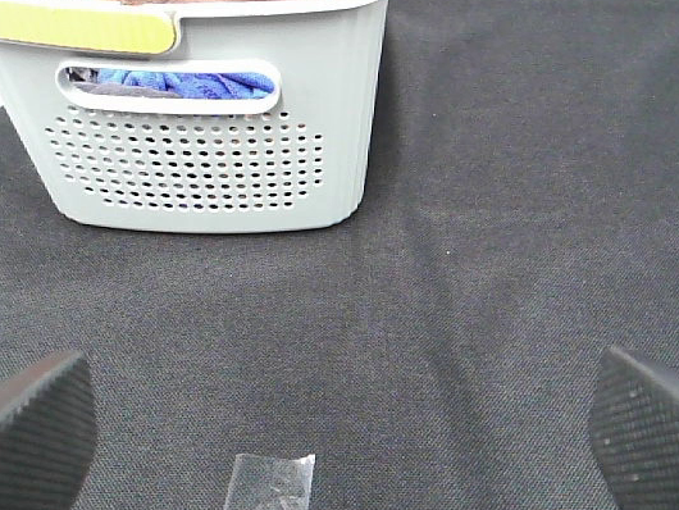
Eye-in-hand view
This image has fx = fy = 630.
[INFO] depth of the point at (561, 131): 55.6 cm
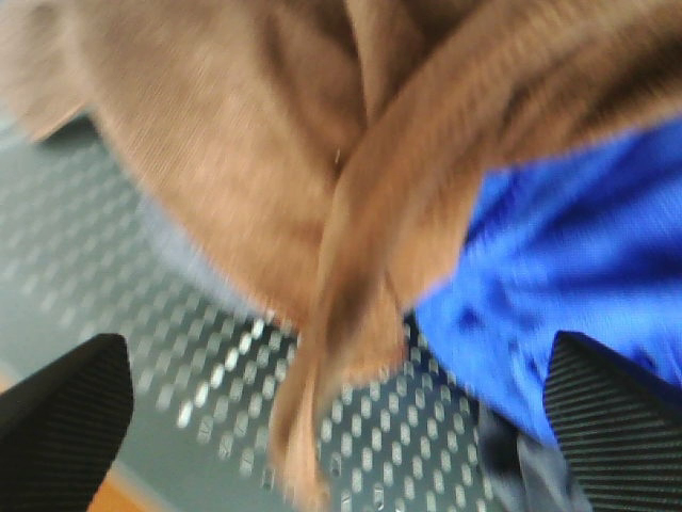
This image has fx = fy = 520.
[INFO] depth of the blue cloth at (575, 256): 17.1 cm
